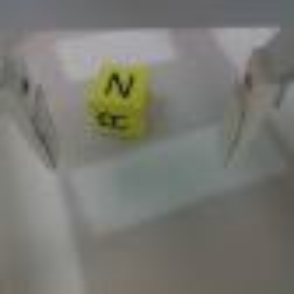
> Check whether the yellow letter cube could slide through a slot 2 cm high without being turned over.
No
